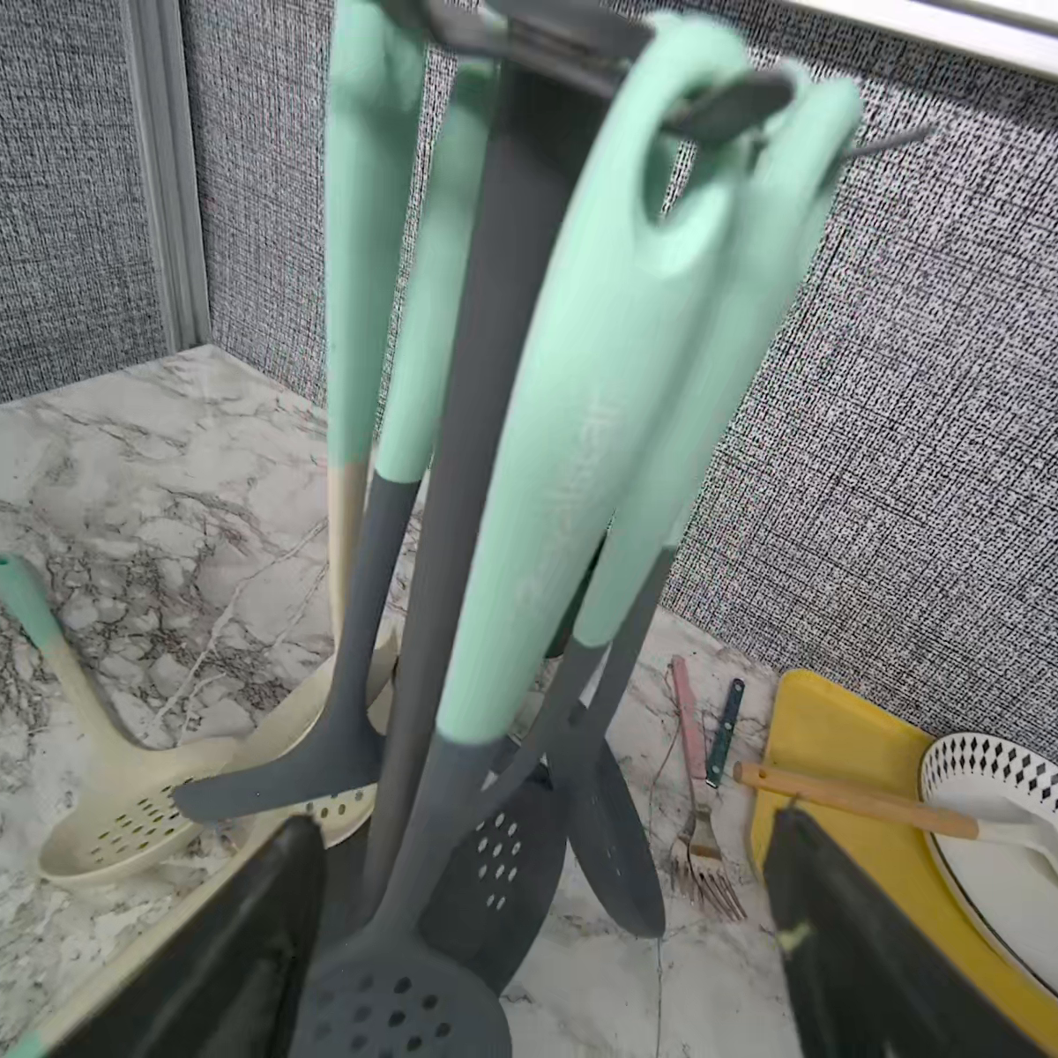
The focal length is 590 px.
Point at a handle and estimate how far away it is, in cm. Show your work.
Pixel: (855, 799)
Opposite edges: (734, 768), (979, 830)
Size in pixels = sqrt((979 - 734)^2 + (830 - 768)^2) = 253 px
Actual size ≈ 18.4 cm
Distance from the camera = focal length * actual size / size in pixels = 590 * 18.4 / 253 = 42.9 cm
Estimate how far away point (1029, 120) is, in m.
0.37
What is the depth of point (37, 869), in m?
0.33
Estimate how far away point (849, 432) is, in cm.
49.1
